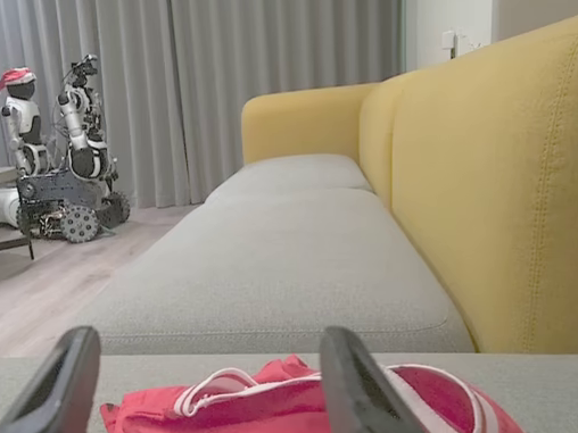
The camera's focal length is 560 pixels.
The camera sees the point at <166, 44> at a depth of 3.79 metres.
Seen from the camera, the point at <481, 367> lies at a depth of 0.49 metres.
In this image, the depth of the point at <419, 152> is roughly 1.23 metres.
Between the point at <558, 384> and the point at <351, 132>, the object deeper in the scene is the point at <351, 132>.
